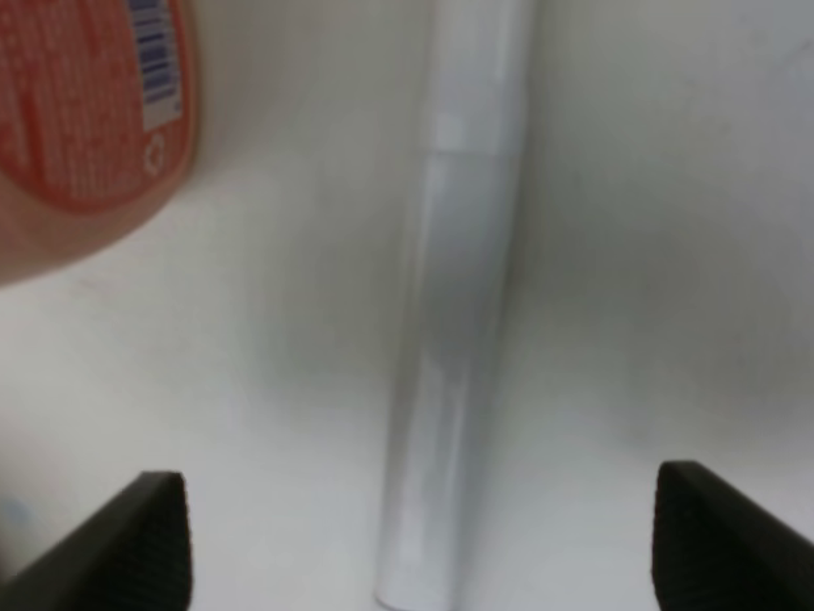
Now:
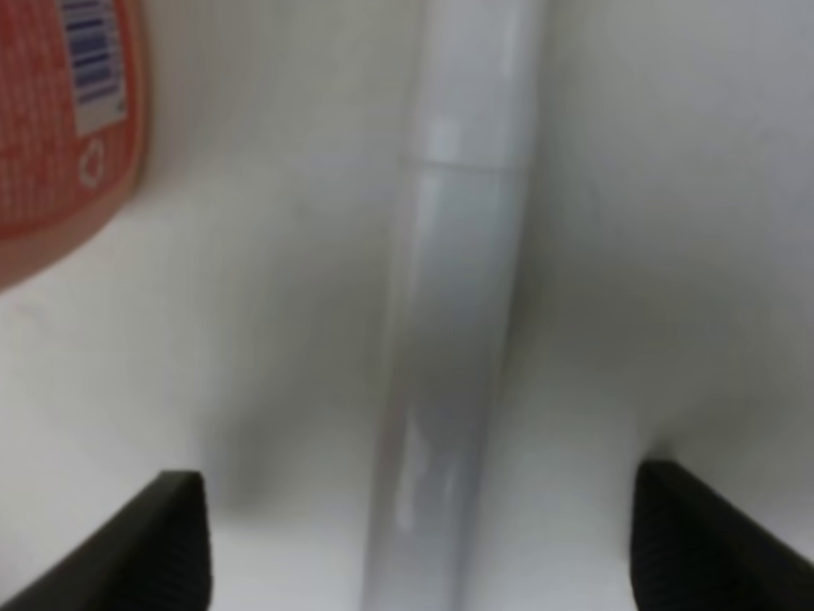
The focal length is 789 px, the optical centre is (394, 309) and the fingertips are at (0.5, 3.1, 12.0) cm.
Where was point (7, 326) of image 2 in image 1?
[73, 296]
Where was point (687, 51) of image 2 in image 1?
[655, 52]
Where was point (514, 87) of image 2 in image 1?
[506, 85]
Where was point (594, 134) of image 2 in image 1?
[575, 124]
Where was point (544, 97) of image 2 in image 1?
[532, 93]
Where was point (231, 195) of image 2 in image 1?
[269, 182]
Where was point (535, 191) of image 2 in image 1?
[525, 173]
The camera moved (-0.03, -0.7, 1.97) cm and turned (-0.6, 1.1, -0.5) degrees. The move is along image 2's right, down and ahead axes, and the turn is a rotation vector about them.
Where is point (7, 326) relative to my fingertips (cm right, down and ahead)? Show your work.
In image 1: (73, 296)
Lens distortion: small
Corrected for the turn = (73, 296) rotated by (0.6, -1.1, 0.5) degrees = (55, 285)
Parallax in x = 55 - 7 = 48 px
Pixels from centre = 55 - 394 = -339 px
Depth = (focal length · move right - pixels from centre · move ahead) / parallax = (789 · (-0.03) - (-339) · 1.97) / 48 = (-23.67 - (-667.83)) / 48 = 644.16 / 48 = 13.4 cm
Right of the camera = (x - centre x) · depth / focal length = (7 - 394) · 13.4 / 789 = -6.6 cm
Down from the camera = (y - centre y) · depth / focal length = (326 - 309) · 13.4 / 789 = 0.3 cm
From the fingertips = (right, down, depth) - fingertips = (-6.6, 0.3, 13.4) - (0.5, 3.1, 12.0) = (-7.1, -2.8, 1.4) cm
Between the fingers? no
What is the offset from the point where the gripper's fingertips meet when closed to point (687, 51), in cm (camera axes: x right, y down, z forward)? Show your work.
In image 1: (655, 52)
Lens distortion: small
Corrected for the turn = (655, 52) rotated by (0.6, -1.1, 0.5) degrees = (641, 47)
Parallax in x = 641 - 687 = -46 px
Pixels from centre = 641 - 394 = 247 px
Depth = (focal length · move right - pixels from centre · move ahead) / parallax = (789 · (-0.03) - 247 · 1.97) / (-46) = (-23.67 - 486.59) / (-46) = -510.26 / (-46) = 11.1 cm
Right of the camera = (x - centre x) · depth / focal length = (687 - 394) · 11.1 / 789 = 4.1 cm
Down from the camera = (y - centre y) · depth / focal length = (51 - 309) · 11.1 / 789 = -3.6 cm
From the fingertips = (right, down, depth) - fingertips = (4.1, -3.6, 11.1) - (0.5, 3.1, 12.0) = (3.6, -6.7, -0.9) cm
Between the fingers? no
